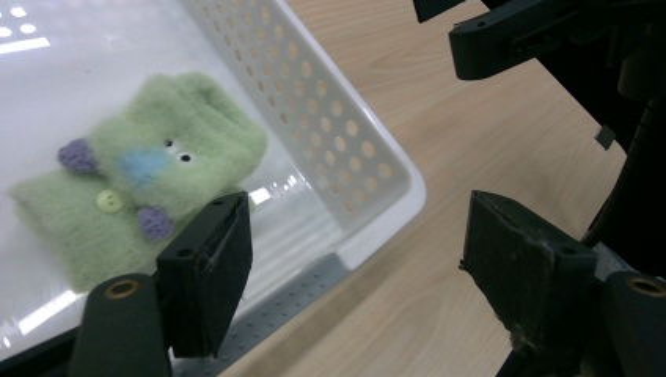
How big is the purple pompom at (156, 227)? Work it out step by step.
Real size ≈ 1.4 cm
Opposite edges: (156, 209), (156, 239)
Size in pixels = 239 − 209 = 30 px
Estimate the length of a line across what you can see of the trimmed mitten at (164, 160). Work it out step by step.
Real size ≈ 10.7 cm
Opposite edges: (53, 248), (234, 105)
Size in pixels = √((234 − 53)² + (248 − 105)²) = 231 px
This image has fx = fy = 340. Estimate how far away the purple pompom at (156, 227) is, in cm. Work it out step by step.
Depth = focal length × real size ÷ size in pixels = 340 × 1.4 ÷ 30 = 15.9 cm
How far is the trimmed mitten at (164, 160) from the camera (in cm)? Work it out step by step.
Depth = focal length × real size ÷ size in pixels = 340 × 10.7 ÷ 231 = 15.7 cm
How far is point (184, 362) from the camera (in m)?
0.08
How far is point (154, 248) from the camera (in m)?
0.16
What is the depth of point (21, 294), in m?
0.16
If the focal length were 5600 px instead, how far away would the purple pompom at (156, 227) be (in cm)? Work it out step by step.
Depth = focal length × real size ÷ size in pixels = 5600 × 1.4 ÷ 30 = 261.3 cm
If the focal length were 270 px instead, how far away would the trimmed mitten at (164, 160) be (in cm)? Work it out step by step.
Depth = focal length × real size ÷ size in pixels = 270 × 10.7 ÷ 231 = 12.5 cm
